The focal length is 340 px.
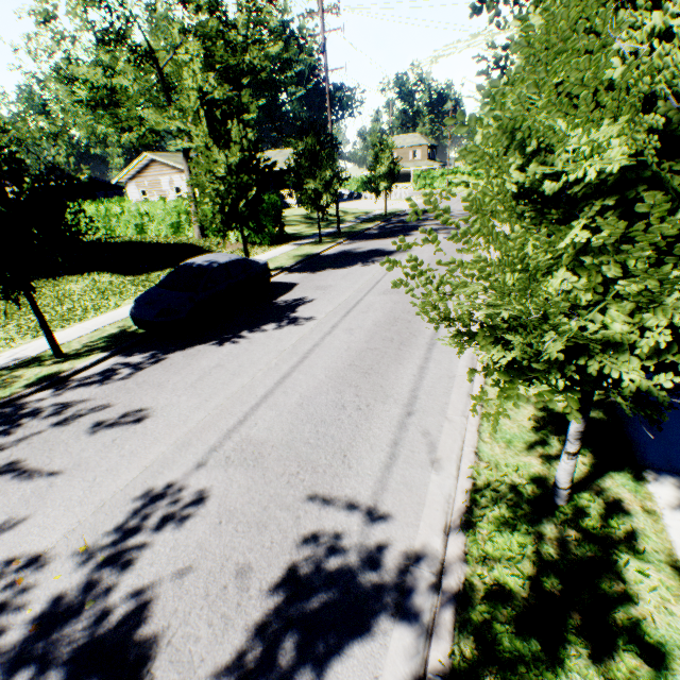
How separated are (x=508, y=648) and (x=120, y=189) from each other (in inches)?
2753

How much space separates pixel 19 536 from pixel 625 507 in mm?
7333

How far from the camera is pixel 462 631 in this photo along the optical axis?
2975 mm

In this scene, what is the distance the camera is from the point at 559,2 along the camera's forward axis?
244 centimetres

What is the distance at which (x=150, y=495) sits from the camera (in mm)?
4703

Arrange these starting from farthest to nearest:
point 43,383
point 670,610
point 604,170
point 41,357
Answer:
1. point 41,357
2. point 43,383
3. point 670,610
4. point 604,170

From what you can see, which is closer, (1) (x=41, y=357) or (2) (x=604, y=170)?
(2) (x=604, y=170)

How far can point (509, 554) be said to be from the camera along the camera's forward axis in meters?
3.53

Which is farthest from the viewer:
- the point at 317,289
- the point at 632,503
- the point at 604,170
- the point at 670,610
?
the point at 317,289

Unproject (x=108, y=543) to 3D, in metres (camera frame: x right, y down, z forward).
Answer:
(-2.79, 2.46, 4.11)

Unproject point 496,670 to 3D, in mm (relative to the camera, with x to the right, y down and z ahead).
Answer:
(1242, 2624, 2695)

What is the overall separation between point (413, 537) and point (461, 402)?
9.07ft

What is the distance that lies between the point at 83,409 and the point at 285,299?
22.2 feet

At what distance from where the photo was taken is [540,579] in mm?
3275

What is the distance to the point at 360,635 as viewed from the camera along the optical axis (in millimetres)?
3102

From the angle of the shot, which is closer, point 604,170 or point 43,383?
point 604,170

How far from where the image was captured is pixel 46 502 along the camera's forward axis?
4738 mm

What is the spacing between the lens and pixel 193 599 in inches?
137

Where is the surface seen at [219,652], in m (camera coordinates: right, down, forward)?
(-1.09, 2.82, 3.07)

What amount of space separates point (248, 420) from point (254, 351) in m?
2.75

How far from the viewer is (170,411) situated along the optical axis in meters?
6.46

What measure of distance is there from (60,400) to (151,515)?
454 centimetres

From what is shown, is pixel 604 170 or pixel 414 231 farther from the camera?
pixel 414 231
